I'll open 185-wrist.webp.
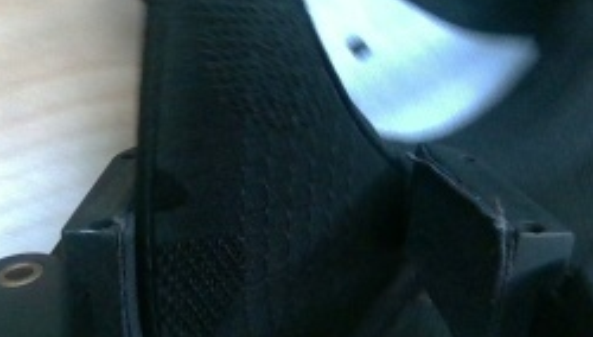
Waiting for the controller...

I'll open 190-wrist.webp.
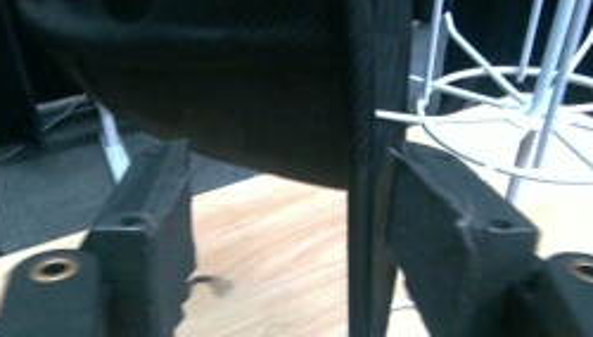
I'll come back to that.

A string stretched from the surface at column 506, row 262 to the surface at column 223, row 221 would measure 16.8 inches.
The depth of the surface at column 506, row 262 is 3.1 inches.
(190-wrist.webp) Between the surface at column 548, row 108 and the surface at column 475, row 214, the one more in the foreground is the surface at column 475, row 214.
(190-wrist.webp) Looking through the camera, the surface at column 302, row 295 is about 16.4 inches away.
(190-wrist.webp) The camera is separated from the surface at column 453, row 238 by 3.2 inches.
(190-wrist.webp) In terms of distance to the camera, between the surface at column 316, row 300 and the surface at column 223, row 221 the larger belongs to the surface at column 223, row 221.
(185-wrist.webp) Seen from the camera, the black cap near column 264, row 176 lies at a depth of 3.6 inches.
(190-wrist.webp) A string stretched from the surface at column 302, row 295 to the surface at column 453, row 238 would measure 13.7 inches.
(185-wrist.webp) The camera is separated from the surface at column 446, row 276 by 3.6 inches.
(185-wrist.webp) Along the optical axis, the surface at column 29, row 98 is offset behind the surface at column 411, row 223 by 2.3 inches.
